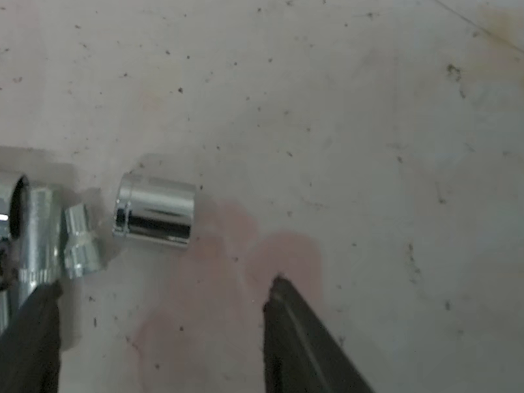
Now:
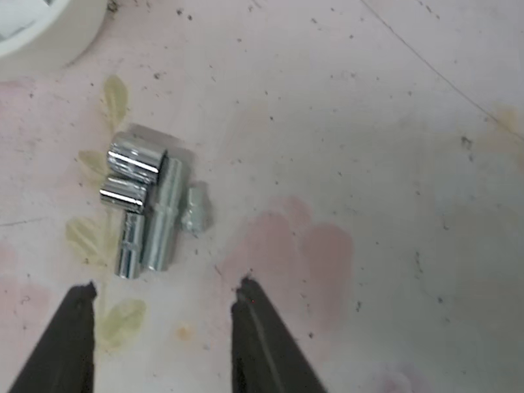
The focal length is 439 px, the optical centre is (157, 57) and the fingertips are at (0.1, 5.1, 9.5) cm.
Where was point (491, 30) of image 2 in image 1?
out of view
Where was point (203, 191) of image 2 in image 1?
[95, 224]
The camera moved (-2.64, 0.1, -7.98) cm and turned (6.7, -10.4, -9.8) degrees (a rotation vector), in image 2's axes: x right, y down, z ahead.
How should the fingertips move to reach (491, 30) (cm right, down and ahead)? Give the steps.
Match in image 1: out of view, so can't triangulate
Depth ~ 20.3 cm
Right of the camera ~ 15.5 cm
Down from the camera ~ -1.1 cm
From the fingertips = (right, down, depth) - fingertips = (15.5, -1.1, 20.3) - (0.1, 5.1, 9.5) = (15.4, -6.2, 10.8) cm
Between the fingers? no
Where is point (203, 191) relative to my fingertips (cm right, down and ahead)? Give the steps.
Match in image 1: (95, 224)
Lens distortion: small
With the camera's turn undone = (95, 224) rotated by (-6.7, 10.4, 9.8) degrees = (141, 276)
Shift in y = 276 - 191 = 85 px
Pixels from centre = 276 - 57 = 219 px
Depth = (focal length * move down - pixels from centre * move ahead) / shift = (439 * 0.1 - 219 * (-7.98)) / 85 = (43.9 - (-1747.62)) / 85 = 1791.52 / 85 = 21.1 cm
Right of the camera ~ 2.2 cm
Down from the camera ~ 6.0 cm
From the fingertips = (right, down, depth) - fingertips = (2.2, 6.0, 21.1) - (0.1, 5.1, 9.5) = (2.1, 0.9, 11.6) cm
Between the fingers? no
